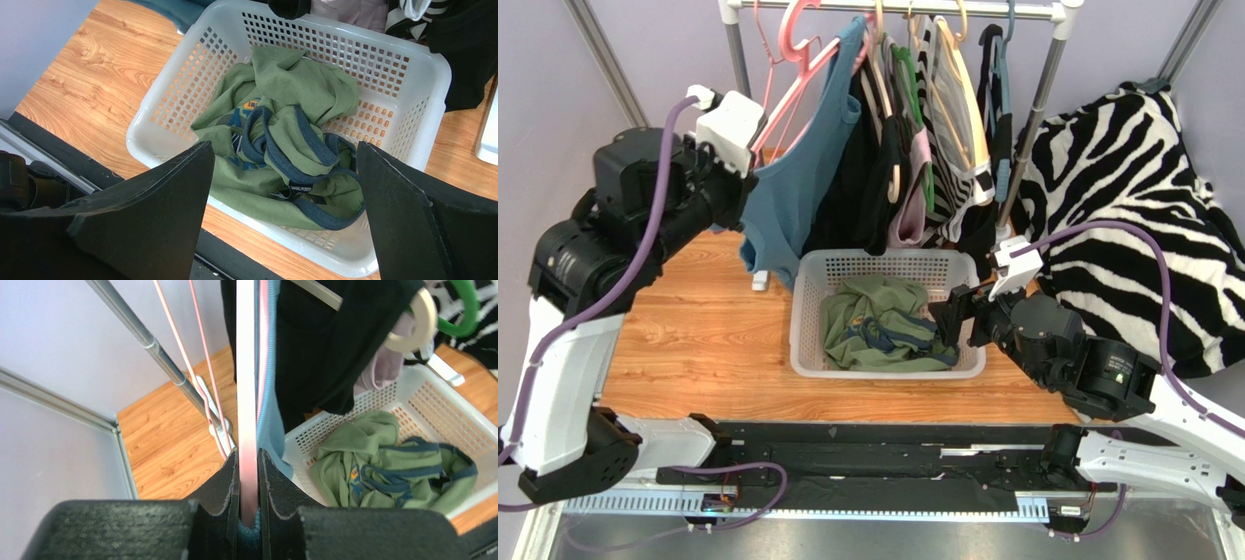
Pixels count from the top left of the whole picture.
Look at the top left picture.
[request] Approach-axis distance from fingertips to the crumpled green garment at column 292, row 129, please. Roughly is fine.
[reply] 13 cm
